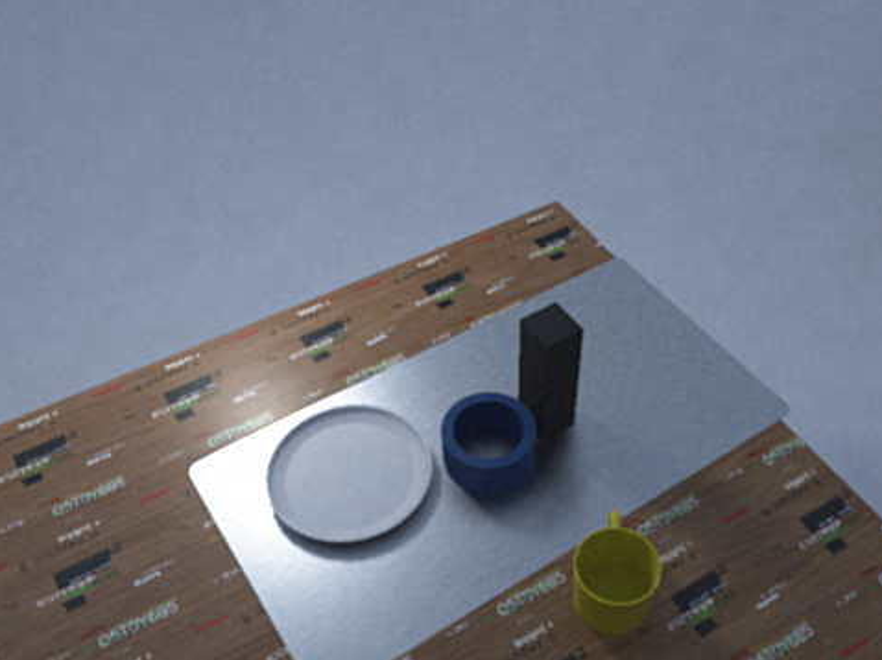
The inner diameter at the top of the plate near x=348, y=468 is 16.8 cm.
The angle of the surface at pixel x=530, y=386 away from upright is 0°.
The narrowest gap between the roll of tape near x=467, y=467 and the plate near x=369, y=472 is 1.2 cm.
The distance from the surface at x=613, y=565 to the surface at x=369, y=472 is 27.5 cm.
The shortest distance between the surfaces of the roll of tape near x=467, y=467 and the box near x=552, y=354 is 0.7 cm.
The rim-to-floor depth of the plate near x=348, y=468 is 1.0 cm.
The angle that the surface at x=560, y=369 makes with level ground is 90°.
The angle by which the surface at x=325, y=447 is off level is 0°.
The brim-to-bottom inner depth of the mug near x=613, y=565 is 5.8 cm.
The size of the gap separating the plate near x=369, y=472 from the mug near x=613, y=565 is 17.8 cm.
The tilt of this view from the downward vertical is 43°.
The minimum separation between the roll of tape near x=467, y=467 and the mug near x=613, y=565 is 10.6 cm.
